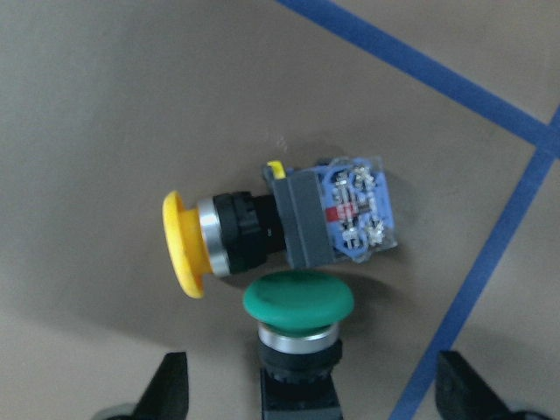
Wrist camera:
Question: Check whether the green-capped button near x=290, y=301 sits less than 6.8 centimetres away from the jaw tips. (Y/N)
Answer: Y

